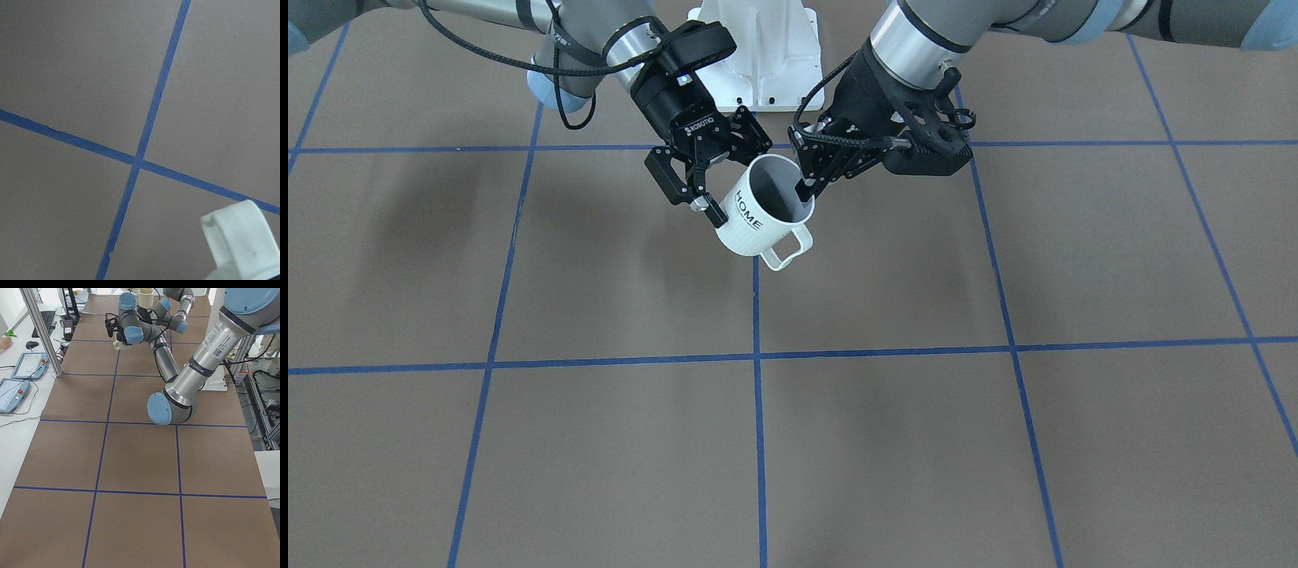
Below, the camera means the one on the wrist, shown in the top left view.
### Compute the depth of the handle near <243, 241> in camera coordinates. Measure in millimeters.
About 172 mm from the camera.

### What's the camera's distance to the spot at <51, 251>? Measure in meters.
0.416 m or so.

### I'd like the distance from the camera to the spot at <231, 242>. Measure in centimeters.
Looks like 17.3 cm.

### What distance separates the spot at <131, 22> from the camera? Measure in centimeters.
Looks like 45.0 cm.

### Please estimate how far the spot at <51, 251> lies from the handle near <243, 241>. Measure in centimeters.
I get 28.6 cm.

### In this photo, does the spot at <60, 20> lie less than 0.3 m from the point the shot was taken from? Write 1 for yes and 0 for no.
0

